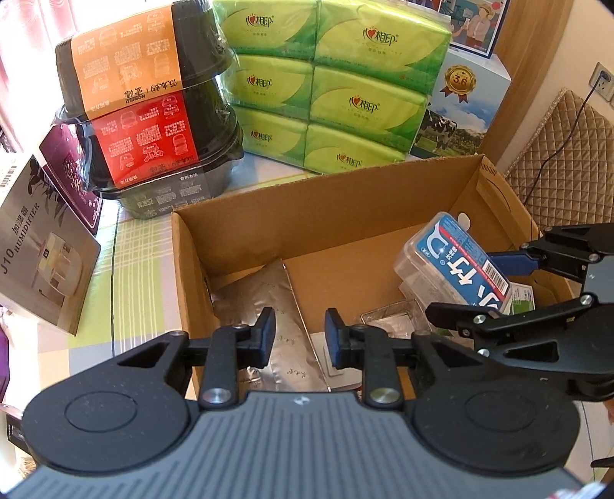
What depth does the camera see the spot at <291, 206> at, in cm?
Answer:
25.2 cm.
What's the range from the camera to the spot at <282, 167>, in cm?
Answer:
41.4 cm.
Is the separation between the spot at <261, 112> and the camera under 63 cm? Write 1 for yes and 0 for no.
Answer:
1
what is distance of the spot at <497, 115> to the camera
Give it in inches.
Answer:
24.9 in.
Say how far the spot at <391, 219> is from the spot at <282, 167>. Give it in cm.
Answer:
18.0 cm.
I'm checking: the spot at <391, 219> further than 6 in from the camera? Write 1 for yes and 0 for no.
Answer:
1
